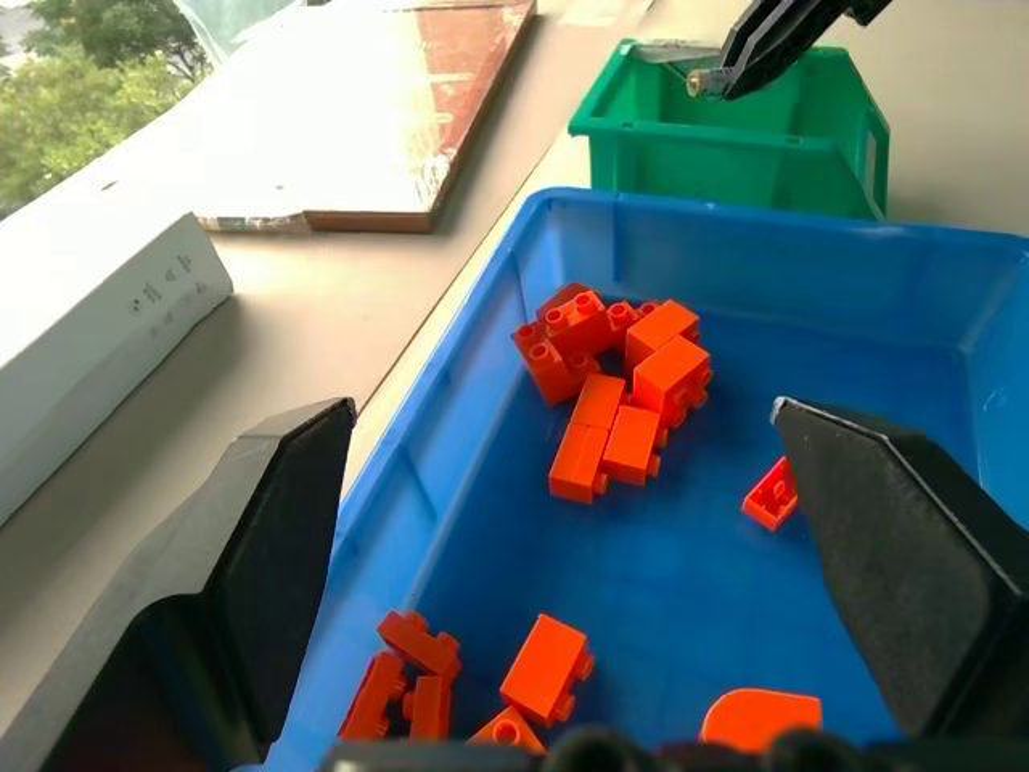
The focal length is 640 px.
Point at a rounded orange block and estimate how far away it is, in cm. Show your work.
Pixel: (745, 722)
Endpoints: (705, 720), (820, 720)
Apparent size = 820 − 705 = 115 px
Real size ≈ 3.1 cm
Distance from the camera = focal length × real size / apparent size = 640 × 3.1 / 115 = 17.3 cm
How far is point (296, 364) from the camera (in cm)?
33.0
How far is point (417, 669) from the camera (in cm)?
21.3
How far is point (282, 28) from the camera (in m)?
0.618
